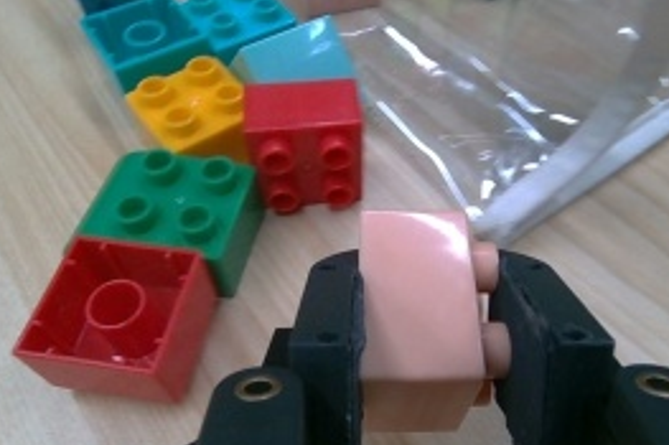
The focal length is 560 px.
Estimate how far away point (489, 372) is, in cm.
9.1
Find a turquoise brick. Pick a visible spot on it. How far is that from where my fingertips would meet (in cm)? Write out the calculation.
Where the fingertips would meet: pixel (424, 289), depth ≈ 11.2 cm
Turquoise brick: pixel (296, 57), depth ≈ 16.7 cm
Forward = object depth - fingertip depth = 16.7 - 11.2 = 5.5 cm
Right of the fingertips ≈ -3.4 cm
Down from the fingertips ≈ -6.7 cm
Total distance = sqrt(forward^2 + right^2 + down^2) = sqrt(5.5^2 + (-3.4)^2 + (-6.7)^2) = 9.3 cm
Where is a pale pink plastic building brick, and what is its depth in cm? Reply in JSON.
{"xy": [436, 352], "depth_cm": 8.7}
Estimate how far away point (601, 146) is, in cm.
15.2
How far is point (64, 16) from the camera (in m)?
0.22
